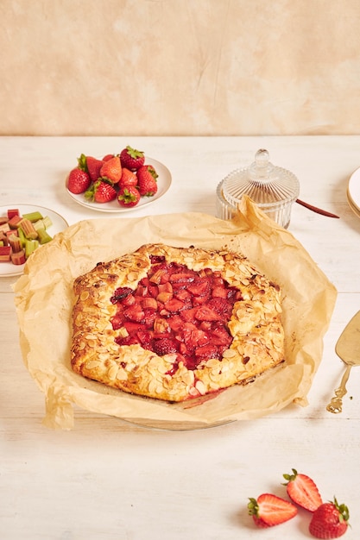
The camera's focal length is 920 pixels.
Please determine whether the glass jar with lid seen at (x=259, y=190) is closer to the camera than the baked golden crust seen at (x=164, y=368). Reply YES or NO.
NO
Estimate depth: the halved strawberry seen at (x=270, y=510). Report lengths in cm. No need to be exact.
Roughly 87 cm.
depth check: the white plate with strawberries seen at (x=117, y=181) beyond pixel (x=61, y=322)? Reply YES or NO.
YES
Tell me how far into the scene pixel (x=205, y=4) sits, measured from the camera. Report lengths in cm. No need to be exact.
Looks like 126 cm.
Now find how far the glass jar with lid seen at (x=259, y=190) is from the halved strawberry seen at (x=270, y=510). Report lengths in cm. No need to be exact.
Roughly 45 cm in a straight line.
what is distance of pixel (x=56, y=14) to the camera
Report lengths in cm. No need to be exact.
Its depth is about 128 cm.
